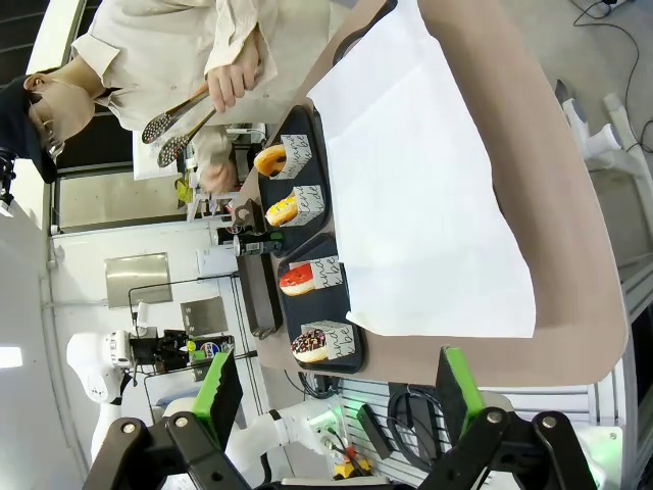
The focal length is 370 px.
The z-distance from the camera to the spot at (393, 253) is 48.8 centimeters.
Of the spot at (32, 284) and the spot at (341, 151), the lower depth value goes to the spot at (341, 151).
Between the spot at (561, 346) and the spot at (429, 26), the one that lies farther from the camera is the spot at (429, 26).
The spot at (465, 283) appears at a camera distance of 38.5 centimeters.
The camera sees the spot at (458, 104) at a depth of 34.4 centimeters.
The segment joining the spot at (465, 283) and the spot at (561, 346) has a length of 12.7 centimeters.
